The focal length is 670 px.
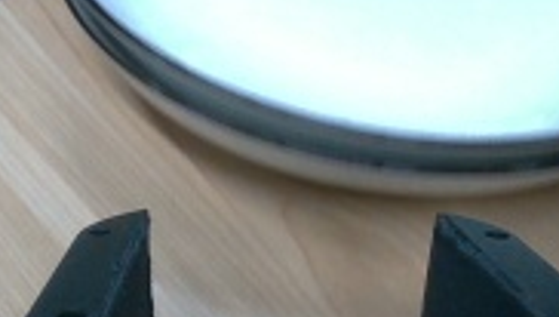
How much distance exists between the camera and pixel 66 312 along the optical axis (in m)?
0.067

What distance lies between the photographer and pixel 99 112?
17.7 centimetres

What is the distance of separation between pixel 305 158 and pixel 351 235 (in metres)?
0.035

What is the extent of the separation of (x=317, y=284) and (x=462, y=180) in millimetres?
40

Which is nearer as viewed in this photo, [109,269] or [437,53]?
[109,269]

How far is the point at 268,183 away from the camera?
0.166 m

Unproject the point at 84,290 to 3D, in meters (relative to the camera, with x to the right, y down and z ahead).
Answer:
(-0.022, 0.015, 0.071)

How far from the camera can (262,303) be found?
145 millimetres

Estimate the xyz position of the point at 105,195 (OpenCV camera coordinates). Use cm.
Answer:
(-4.2, 0.9, 16.0)

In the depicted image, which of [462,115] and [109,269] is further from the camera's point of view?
[462,115]

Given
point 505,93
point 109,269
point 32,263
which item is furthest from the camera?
point 505,93

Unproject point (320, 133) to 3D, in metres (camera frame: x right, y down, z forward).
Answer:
(0.007, -0.004, 0.126)

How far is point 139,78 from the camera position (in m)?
0.139

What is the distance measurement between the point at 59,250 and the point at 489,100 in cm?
11.0

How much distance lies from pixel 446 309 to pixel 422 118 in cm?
8.3

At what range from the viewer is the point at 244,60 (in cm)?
17.8

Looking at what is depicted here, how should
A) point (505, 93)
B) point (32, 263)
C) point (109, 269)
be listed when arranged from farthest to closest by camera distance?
point (505, 93) → point (32, 263) → point (109, 269)

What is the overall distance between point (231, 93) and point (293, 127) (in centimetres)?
1.3

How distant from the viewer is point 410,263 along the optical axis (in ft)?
0.507

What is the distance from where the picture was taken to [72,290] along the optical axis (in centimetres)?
7.1

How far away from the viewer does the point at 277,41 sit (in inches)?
7.24

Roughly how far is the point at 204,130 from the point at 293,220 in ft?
0.107
